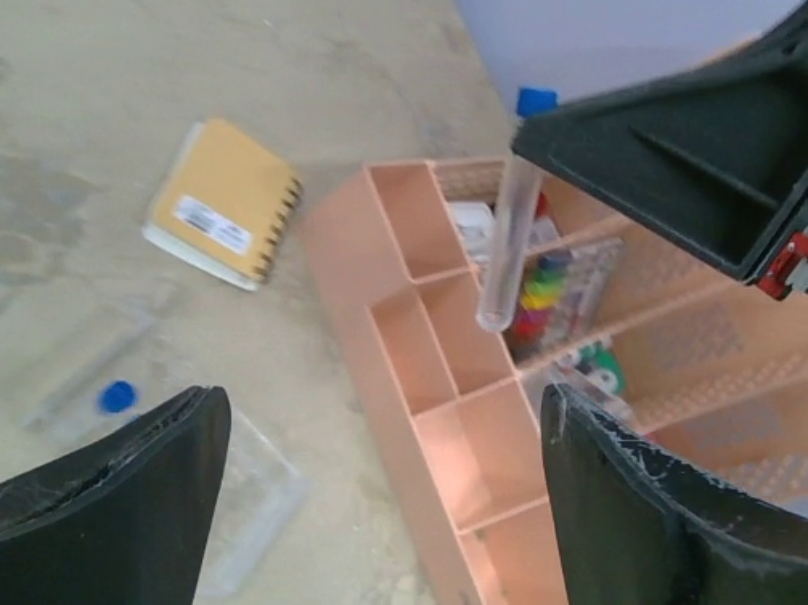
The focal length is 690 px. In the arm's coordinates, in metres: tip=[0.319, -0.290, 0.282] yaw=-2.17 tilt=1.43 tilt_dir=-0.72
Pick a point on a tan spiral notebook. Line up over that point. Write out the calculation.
Tan spiral notebook: pixel (220, 209)
Spot straight below the gripper: (33, 565)
Error right in the image ≈ 0.048 m
Error up in the image ≈ 0.222 m
Image right, in the arm's axes = (cos(yaw), sin(yaw)) = (cos(-2.17), sin(-2.17)) = (-0.564, -0.826)
Image up, in the arm's axes = (-sin(yaw), cos(yaw)) = (0.826, -0.564)
Move = error right * image right + error up * image up = 0.048 * (-0.564, -0.826) + 0.222 * (0.826, -0.564) = (0.156, -0.165) m
Target = tip + move = (0.319, -0.290) + (0.156, -0.165) = (0.475, -0.455) m
Distance to move = sqrt(0.156^2 + (-0.165)^2) = 0.227 m
Lined up before the move (within 0.02 m)? 0.227 >= 0.02, so no
